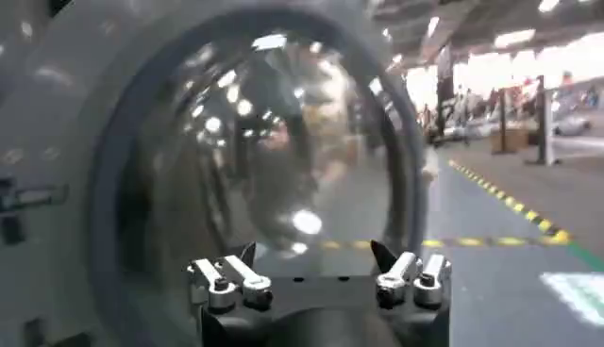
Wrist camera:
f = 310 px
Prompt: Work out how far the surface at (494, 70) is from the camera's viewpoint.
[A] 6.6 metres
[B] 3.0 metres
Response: [A] 6.6 metres

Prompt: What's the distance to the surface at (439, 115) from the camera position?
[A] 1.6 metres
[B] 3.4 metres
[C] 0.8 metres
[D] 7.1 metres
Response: [D] 7.1 metres

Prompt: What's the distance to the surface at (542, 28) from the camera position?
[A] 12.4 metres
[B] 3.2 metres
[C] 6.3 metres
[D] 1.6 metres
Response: [C] 6.3 metres

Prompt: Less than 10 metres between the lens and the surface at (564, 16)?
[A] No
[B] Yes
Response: [B] Yes

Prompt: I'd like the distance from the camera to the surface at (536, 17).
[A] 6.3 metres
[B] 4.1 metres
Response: [A] 6.3 metres

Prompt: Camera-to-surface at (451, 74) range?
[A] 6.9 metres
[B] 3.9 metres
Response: [A] 6.9 metres

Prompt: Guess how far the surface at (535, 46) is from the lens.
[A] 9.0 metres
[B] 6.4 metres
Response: [B] 6.4 metres

